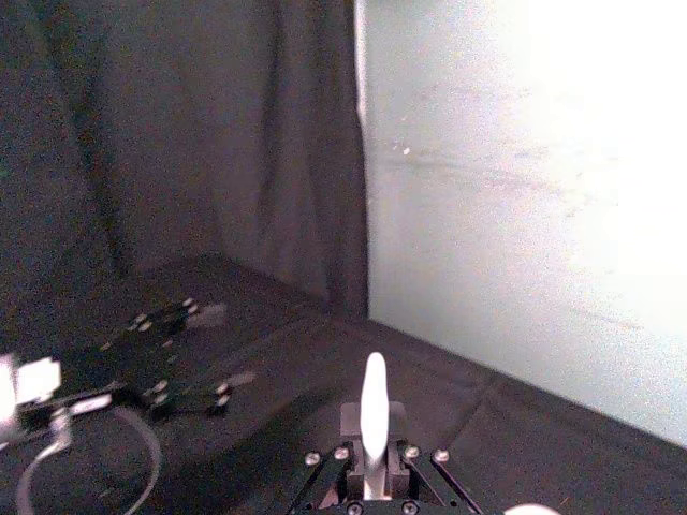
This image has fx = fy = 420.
depth to the spoon handle seen at (373, 398): 0.145 m
camera distance point (645, 399) minus point (236, 480): 0.306 m
estimated depth of point (90, 273): 0.690 m
point (637, 325) camera depth: 0.636 m
point (637, 325) / the spoon handle seen at (373, 398) distance: 0.659 m
nearer item, point (35, 72) vs point (75, 431): Point (75, 431)
